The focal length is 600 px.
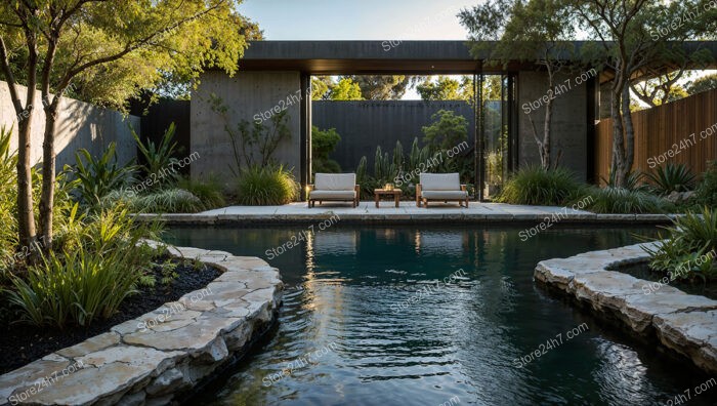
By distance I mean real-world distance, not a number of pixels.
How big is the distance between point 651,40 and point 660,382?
347 inches

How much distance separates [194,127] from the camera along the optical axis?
13.4 meters

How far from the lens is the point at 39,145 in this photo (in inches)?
350

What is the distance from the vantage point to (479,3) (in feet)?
38.1

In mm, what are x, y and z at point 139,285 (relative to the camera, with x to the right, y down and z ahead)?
(-1460, 551, 4000)

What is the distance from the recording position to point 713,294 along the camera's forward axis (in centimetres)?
418

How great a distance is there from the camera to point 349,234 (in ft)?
27.5

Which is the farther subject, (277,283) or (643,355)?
(277,283)

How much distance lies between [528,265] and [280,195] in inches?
270

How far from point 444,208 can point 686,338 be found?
7.97 meters

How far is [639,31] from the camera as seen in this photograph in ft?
32.7

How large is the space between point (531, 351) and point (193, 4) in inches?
133

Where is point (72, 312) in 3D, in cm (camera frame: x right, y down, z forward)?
(-153, 58, 321)

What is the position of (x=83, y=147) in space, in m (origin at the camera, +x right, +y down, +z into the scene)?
(-5.03, -1.02, 10.96)

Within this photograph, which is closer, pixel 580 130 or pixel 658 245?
pixel 658 245

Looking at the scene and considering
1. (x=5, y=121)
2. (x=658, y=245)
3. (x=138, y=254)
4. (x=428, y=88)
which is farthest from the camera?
(x=428, y=88)

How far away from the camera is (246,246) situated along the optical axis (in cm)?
718

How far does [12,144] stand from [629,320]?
7760 mm

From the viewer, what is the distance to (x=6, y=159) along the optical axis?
4332 millimetres

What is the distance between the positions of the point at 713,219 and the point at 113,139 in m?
11.1

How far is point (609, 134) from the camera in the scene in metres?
12.7

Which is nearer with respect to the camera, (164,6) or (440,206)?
(164,6)

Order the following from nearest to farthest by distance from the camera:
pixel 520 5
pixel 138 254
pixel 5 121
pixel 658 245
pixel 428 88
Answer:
pixel 138 254, pixel 658 245, pixel 5 121, pixel 520 5, pixel 428 88
